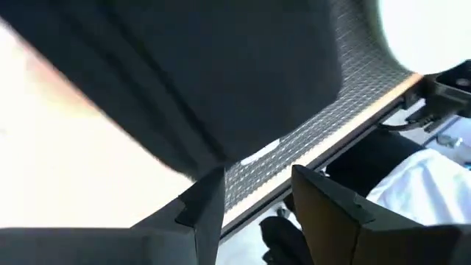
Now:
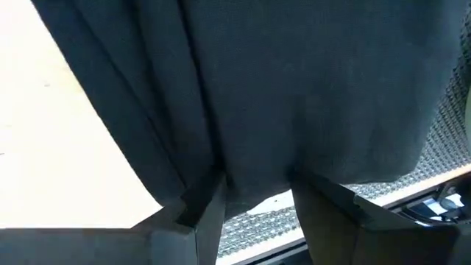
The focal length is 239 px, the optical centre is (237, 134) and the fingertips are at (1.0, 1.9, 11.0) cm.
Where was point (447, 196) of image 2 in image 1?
[414, 103]
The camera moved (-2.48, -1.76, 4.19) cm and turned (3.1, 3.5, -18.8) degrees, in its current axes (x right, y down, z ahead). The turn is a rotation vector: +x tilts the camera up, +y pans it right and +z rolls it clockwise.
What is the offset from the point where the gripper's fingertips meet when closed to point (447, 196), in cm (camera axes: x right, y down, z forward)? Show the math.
Match in image 1: (414, 103)
Lens distortion: small
With the camera's turn undone = (414, 103) rotated by (-3.1, -3.5, 18.8) degrees = (391, 171)
Disparity in x = 391 - 447 = -56 px
Pixels from centre = 391 - 237 = 154 px
Depth = (focal length * move right - pixels from centre * move ahead) / disparity = (239 * (-2.48) - 154 * 4.19) / (-56) = (-592.72 - 645.26) / (-56) = -1237.98 / (-56) = 22.1 cm
Right of the camera ≈ 19.7 cm
Down from the camera ≈ 5.8 cm
Offset = (right, down, depth) - fingertips = (19.7, 5.8, 22.1) - (1.0, 1.9, 11.0) = (18.7, 3.9, 11.1) cm
Between the fingers? no
